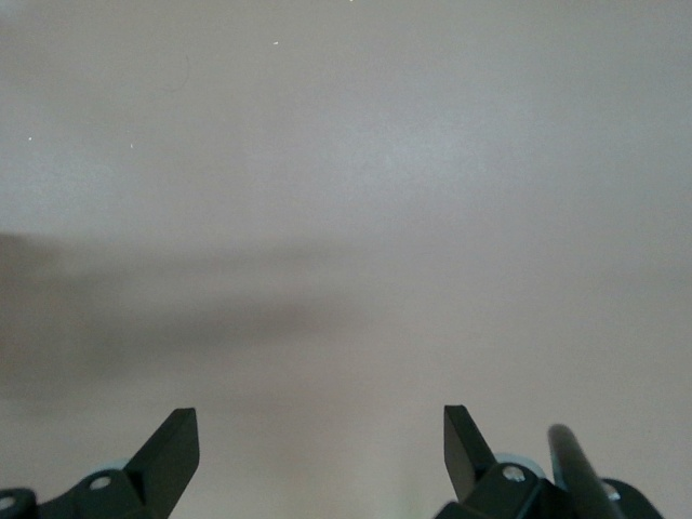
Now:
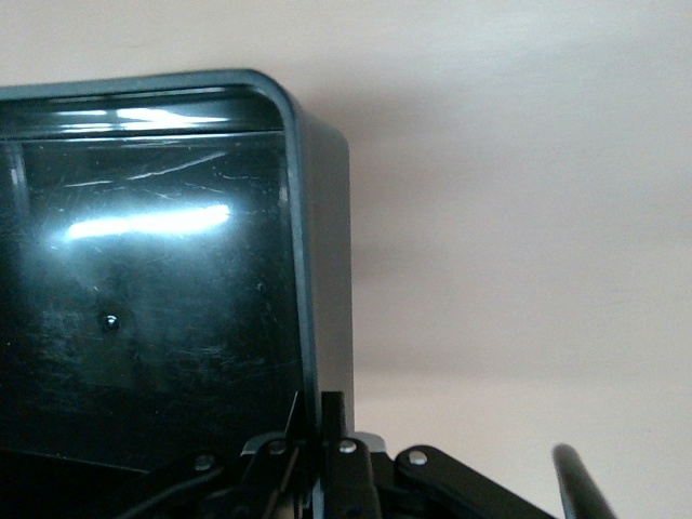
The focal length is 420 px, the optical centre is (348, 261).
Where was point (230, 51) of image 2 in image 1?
[230, 94]
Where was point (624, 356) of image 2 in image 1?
[435, 277]
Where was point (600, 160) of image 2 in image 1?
[414, 165]
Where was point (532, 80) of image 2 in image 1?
[380, 124]
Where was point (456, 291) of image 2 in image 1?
[344, 235]
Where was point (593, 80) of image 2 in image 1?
[407, 127]
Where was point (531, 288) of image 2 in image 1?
[384, 233]
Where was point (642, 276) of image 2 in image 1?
[439, 228]
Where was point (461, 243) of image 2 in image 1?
[346, 206]
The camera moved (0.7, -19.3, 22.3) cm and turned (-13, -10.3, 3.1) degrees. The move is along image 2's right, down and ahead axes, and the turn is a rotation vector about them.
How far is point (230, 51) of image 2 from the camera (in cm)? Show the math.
Match in image 1: (230, 94)
Lens distortion: small
With the camera's turn undone = (230, 94) rotated by (13, 10.3, -3.1) degrees = (287, -15)
Shift in y = -15 − 51 = -66 px
Pixels from centre = -15 − 261 = -276 px
Depth = (focal length × move down − pixels from centre × move ahead) / shift = (420 × (-19.3) − (-276) × 22.3) / (-66) = (-8106 − (-6154.8)) / (-66) = -1951.2 / (-66) = 29.6 cm
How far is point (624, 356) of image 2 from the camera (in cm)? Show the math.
Match in image 1: (435, 277)
Lens distortion: small
With the camera's turn undone = (435, 277) rotated by (13, 10.3, -3.1) degrees = (519, 171)
Shift in y = 171 − 356 = -185 px
Pixels from centre = 171 − 261 = -90 px
Depth = (focal length × move down − pixels from centre × move ahead) / shift = (420 × (-19.3) − (-90) × 22.3) / (-185) = (-8106 − (-2007)) / (-185) = -6099 / (-185) = 33.0 cm
